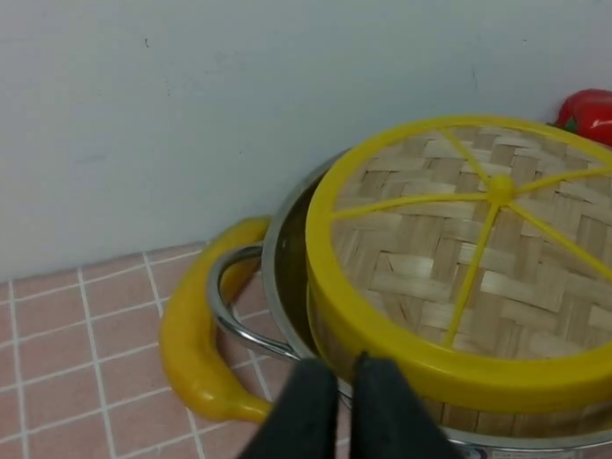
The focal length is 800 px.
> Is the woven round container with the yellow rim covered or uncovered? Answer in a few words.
Covered on top
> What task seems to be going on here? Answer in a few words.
Handling a steamer and pot
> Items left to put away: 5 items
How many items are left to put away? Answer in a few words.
5 items
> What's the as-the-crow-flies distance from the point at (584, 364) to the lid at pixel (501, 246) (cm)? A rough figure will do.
About 7 centimeters.
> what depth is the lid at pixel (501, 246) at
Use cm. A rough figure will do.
Somewhere near 41 centimeters.
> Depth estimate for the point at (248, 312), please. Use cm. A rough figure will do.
The point at (248, 312) sits about 53 centimeters away.
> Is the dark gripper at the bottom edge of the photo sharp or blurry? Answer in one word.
Blurry
